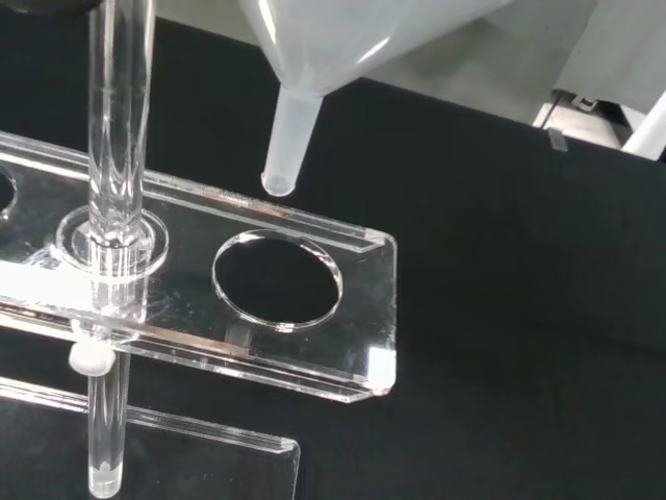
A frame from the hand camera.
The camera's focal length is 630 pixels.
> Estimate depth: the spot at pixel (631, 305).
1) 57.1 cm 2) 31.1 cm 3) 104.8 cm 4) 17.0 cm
1) 57.1 cm
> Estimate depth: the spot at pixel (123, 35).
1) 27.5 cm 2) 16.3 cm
2) 16.3 cm
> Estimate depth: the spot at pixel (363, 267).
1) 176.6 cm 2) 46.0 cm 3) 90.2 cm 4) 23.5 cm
4) 23.5 cm
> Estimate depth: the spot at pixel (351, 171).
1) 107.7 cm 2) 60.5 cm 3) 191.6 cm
2) 60.5 cm
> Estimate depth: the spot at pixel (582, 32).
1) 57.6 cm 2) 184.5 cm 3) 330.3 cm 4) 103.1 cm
4) 103.1 cm
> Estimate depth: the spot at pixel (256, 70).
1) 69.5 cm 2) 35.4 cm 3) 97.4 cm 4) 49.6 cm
1) 69.5 cm
